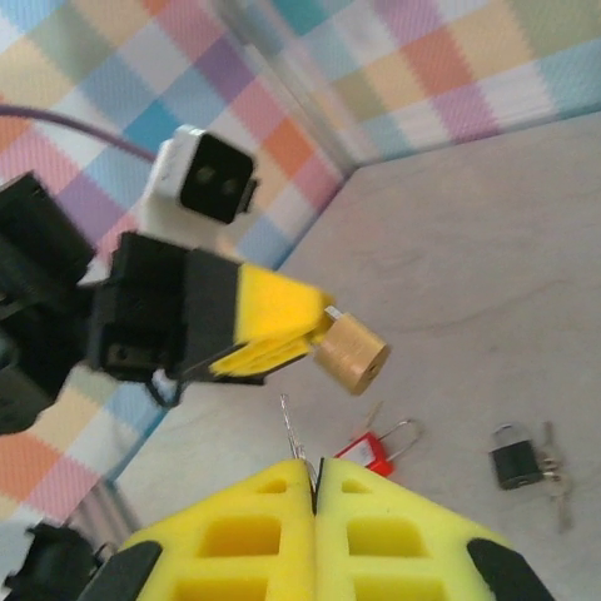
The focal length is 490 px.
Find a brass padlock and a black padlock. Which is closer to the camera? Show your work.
Brass padlock: pixel (351, 354), depth ≈ 19.5 cm
Black padlock: pixel (518, 458), depth ≈ 35.3 cm
Comparison: 19.5 < 35.3
Closer: brass padlock
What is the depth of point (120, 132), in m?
0.768
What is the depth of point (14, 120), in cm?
68.9
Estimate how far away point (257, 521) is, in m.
0.070
